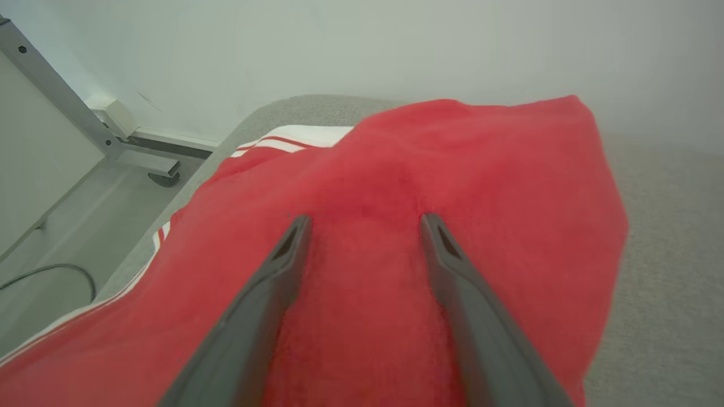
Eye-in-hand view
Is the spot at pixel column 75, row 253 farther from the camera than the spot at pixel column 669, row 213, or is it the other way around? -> That would be the spot at pixel column 75, row 253.
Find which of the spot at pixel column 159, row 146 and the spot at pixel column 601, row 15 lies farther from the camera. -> That's the spot at pixel column 159, row 146.
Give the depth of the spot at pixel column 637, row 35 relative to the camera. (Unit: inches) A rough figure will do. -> It's roughly 12 in from the lens.
